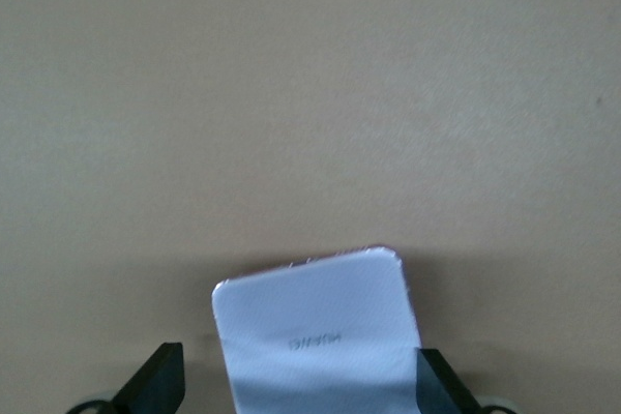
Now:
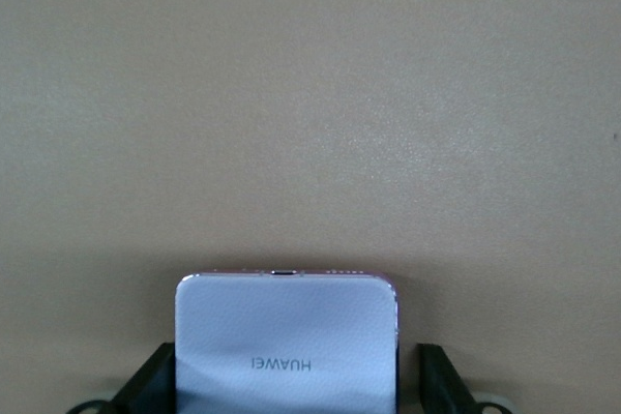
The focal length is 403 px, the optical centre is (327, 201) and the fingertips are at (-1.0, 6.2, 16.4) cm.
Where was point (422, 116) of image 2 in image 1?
[414, 107]
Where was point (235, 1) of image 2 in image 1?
[235, 27]
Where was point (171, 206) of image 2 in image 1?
[203, 214]
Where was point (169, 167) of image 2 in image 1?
[197, 180]
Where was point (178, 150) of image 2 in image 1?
[203, 165]
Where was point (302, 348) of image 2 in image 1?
[330, 323]
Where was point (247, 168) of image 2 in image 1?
[264, 173]
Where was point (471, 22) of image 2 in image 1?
[449, 14]
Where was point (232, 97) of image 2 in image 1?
[243, 112]
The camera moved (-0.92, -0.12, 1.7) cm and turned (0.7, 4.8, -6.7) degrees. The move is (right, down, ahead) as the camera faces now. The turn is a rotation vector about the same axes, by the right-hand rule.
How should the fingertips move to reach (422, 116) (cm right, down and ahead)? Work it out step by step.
Match in image 1: (414, 107)
Lens distortion: small
Without the rotation = (414, 107) rotated by (-0.7, -4.8, 6.7) degrees = (389, 122)
Disparity in x = 389 - 422 = -33 px
Pixels from centre = 389 - 327 = 62 px
Depth = (focal length * move right - pixels from centre * move ahead) / disparity = (403 * (-0.92) - 62 * 1.7) / (-33) = (-370.76 - 105.4) / (-33) = -476.16 / (-33) = 14.4 cm
Right of the camera = (x - centre x) * depth / focal length = (422 - 327) * 14.4 / 403 = 3.4 cm
Down from the camera = (y - centre y) * depth / focal length = (116 - 201) * 14.4 / 403 = -3.0 cm
From the fingertips = (right, down, depth) - fingertips = (3.4, -3.0, 14.4) - (-1.0, 6.2, 16.4) = (4.4, -9.2, -2.0) cm
Would the fingertips close on that exact spot? no
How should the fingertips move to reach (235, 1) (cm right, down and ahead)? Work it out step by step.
Match in image 1: (235, 27)
Lens distortion: small
Without the rotation = (235, 27) rotated by (-0.7, -4.8, 6.7) degrees = (221, 18)
Disparity in y = 18 - 1 = 17 px
Pixels from centre = 18 - 201 = -183 px
Depth = (focal length * move down - pixels from centre * move ahead) / disparity = (403 * (-0.12) - (-183) * 1.7) / 17 = (-48.36 - (-311.1)) / 17 = 262.74 / 17 = 15.5 cm
Right of the camera = (x - centre x) * depth / focal length = (235 - 327) * 15.5 / 403 = -3.5 cm
Down from the camera = (y - centre y) * depth / focal length = (1 - 201) * 15.5 / 403 = -7.7 cm
From the fingertips = (right, down, depth) - fingertips = (-3.5, -7.7, 15.5) - (-1.0, 6.2, 16.4) = (-2.5, -13.9, -0.9) cm
Would the fingertips close on that exact spot? no
